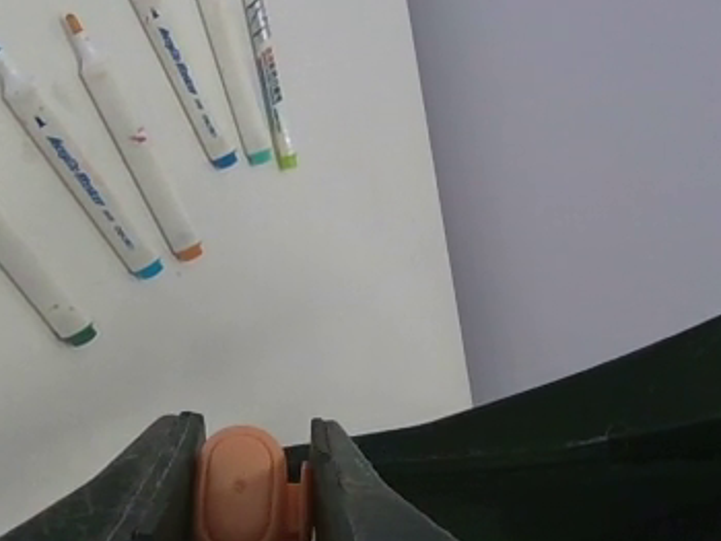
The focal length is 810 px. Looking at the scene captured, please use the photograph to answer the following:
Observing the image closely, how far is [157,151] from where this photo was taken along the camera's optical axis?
1.162 feet

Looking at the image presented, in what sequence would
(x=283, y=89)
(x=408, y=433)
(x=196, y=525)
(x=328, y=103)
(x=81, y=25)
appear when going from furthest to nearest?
1. (x=328, y=103)
2. (x=283, y=89)
3. (x=81, y=25)
4. (x=408, y=433)
5. (x=196, y=525)

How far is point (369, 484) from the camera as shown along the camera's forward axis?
105 millimetres

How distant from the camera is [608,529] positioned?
0.171 metres

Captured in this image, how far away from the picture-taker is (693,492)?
0.516 ft

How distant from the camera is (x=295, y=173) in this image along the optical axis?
1.556 feet

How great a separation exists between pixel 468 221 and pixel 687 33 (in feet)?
0.746

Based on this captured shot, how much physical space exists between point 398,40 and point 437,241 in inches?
6.62

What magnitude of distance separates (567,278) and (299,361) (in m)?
0.361

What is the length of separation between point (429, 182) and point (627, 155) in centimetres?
16.4

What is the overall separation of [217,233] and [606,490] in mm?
267

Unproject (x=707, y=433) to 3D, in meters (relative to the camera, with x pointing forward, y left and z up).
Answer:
(0.144, -0.060, -0.028)

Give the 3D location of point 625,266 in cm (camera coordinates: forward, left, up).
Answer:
(71.4, -22.4, 0.2)

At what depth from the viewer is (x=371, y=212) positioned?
57.2 cm

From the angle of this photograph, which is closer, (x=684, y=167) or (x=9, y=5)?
(x=9, y=5)

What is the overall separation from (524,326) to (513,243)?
76 millimetres

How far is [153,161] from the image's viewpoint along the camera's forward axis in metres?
0.336

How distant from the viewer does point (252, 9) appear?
442 millimetres

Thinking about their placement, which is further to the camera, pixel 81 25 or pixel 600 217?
pixel 600 217

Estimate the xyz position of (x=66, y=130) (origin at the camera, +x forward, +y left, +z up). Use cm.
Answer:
(30.1, 11.1, 5.3)

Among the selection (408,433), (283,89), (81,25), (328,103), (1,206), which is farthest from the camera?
(328,103)

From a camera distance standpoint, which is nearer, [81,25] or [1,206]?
[1,206]

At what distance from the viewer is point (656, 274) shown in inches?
27.75
